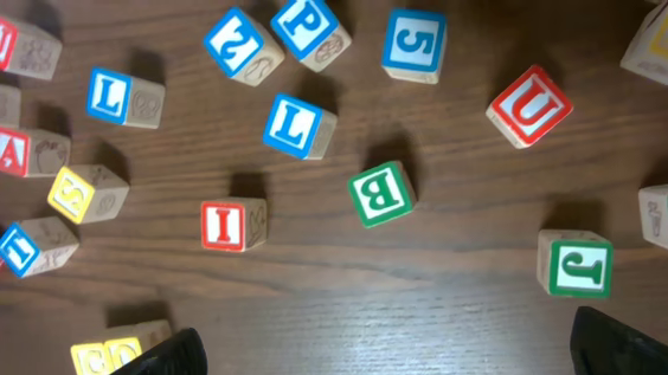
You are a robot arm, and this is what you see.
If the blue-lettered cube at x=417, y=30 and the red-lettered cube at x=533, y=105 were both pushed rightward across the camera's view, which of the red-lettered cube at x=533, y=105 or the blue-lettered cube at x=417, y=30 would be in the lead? The red-lettered cube.
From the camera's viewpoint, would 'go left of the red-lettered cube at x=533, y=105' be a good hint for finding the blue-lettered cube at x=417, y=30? Yes.
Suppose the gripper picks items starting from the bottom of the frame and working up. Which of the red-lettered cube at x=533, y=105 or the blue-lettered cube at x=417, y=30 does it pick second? The blue-lettered cube.
